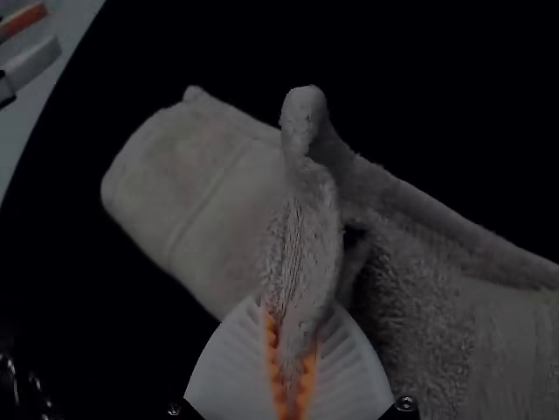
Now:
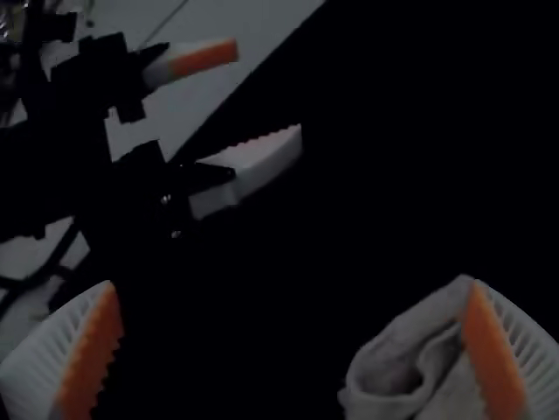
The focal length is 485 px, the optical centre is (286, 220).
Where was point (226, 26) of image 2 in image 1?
[65, 31]
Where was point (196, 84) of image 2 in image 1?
[46, 78]
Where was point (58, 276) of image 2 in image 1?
out of view
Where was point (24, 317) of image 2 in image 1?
out of view
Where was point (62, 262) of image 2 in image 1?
out of view
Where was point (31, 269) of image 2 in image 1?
out of view
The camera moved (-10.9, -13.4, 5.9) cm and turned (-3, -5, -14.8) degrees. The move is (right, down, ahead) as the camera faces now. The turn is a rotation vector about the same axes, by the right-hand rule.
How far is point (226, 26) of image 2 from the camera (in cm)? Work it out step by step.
Same point in image 1: (65, 31)
Lens distortion: too large to triangulate
Depth ≈ 48.0 cm
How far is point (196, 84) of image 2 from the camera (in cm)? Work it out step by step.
Same point in image 1: (46, 78)
Lens distortion: too large to triangulate
Depth ≈ 45.8 cm
